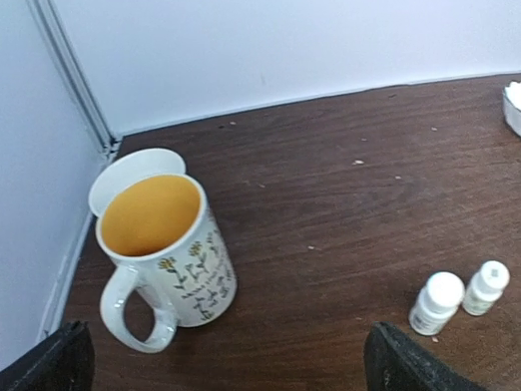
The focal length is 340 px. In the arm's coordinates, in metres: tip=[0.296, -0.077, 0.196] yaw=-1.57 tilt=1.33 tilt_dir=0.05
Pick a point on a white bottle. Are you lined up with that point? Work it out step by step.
White bottle: pixel (440, 298)
Where the gripper would land if lowered vertically: below the picture
Offset right in the picture ≈ 0.128 m
Offset up in the picture ≈ 0.058 m
Picture right, in the arm's axes = (cos(yaw), sin(yaw)) = (cos(-1.57), sin(-1.57)) = (0.001, -1.000)
Picture up, in the arm's axes = (-sin(yaw), cos(yaw)) = (1.000, 0.001)
Move = offset right * picture right + offset up * picture up = 0.128 * (0.001, -1.000) + 0.058 * (1.000, 0.001) = (0.058, -0.128) m
Target = tip + move = (0.296, -0.077) + (0.058, -0.128) = (0.354, -0.205) m
Distance to move = sqrt(0.058^2 + (-0.128)^2) = 0.141 m
Lined up (within 0.02 m)? 0.141 >= 0.02, so no
